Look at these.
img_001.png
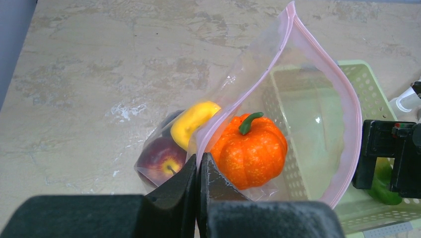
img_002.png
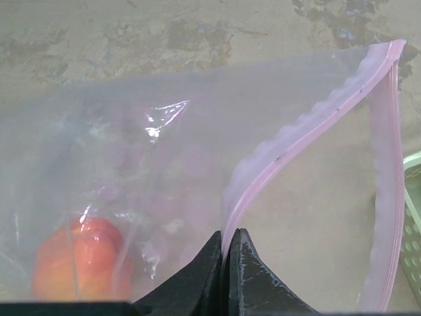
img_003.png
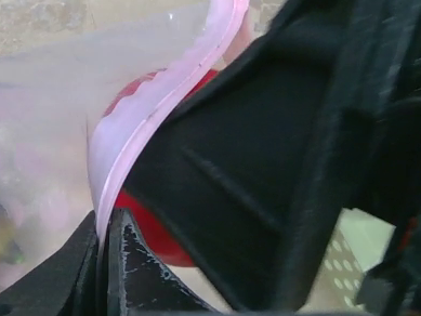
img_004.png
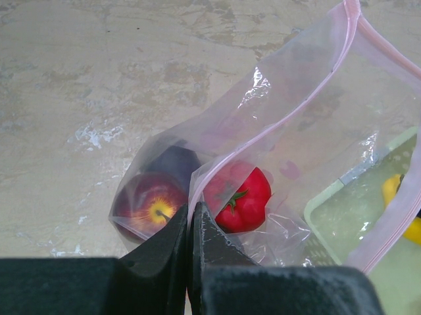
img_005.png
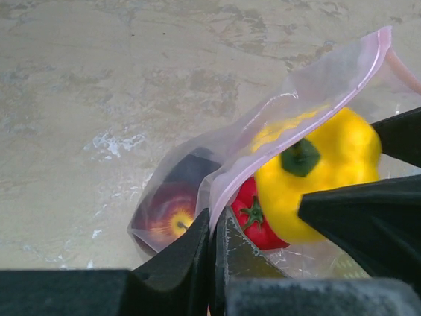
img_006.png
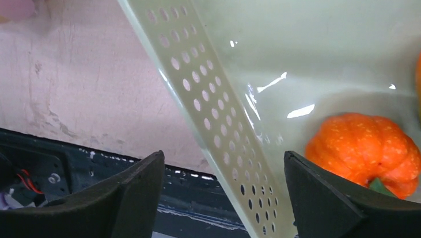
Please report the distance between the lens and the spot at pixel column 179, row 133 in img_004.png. 15.8 in
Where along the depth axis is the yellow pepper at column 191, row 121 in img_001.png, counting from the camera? 9.7 in
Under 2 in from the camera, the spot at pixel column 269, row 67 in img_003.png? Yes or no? no
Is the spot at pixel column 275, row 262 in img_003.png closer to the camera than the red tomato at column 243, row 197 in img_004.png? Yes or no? yes
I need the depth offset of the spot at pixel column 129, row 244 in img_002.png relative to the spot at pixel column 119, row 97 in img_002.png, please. -2.2 in
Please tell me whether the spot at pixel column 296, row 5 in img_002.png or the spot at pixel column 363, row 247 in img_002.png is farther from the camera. the spot at pixel column 296, row 5 in img_002.png
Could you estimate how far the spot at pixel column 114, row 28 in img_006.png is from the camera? 9.2 in
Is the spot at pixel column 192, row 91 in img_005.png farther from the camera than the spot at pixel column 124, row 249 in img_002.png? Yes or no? yes
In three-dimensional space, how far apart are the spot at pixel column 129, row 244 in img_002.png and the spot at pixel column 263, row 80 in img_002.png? 8.9 in
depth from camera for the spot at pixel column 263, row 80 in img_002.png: 16.4 in
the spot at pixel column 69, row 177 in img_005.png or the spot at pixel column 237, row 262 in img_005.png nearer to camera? the spot at pixel column 237, row 262 in img_005.png
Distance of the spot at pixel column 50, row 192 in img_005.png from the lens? 16.1 in
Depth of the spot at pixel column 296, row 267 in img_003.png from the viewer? 4.1 in
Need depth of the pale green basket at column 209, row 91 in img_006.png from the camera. 7.2 in
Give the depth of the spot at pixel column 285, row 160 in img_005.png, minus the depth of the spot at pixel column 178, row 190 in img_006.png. -5.1 in
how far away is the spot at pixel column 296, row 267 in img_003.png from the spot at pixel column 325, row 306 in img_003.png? 11.8 in
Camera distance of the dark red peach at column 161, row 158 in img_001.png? 10.7 in
